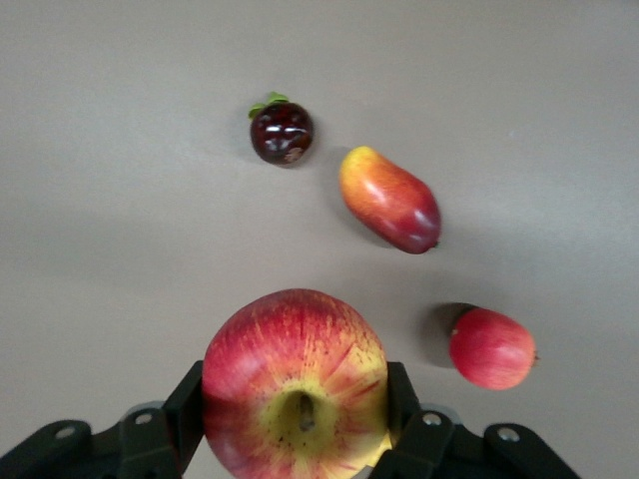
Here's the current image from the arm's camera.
Q1. camera to the spot at pixel (229,291) distance pls
[cm]
A1. 42.1

Q2. distance from camera to the spot at pixel (284,391) in cm?
A2. 12.6

Q3. Is the spot at pixel (215,214) less than 22cm out from the lens?
A3. no

Q4. How far from the camera would you say the spot at pixel (414,264) is in cm?
A4. 41.9

Q5. How far does the spot at pixel (284,391) sit from the spot at pixel (340,271) in cm?
A5. 29.6

Q6. Say the depth of the spot at pixel (468,75). [cm]
A6. 39.2

